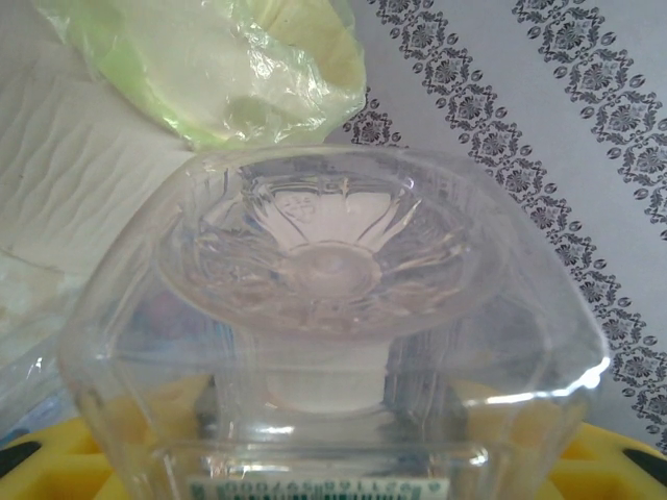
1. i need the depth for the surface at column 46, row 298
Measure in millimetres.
359 millimetres
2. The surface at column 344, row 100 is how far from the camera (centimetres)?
27.3 centimetres
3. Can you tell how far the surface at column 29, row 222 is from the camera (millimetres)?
320 millimetres
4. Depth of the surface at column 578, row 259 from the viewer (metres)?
0.544 metres
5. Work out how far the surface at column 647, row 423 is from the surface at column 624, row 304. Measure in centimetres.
17.4 centimetres
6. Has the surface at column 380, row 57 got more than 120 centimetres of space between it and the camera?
no
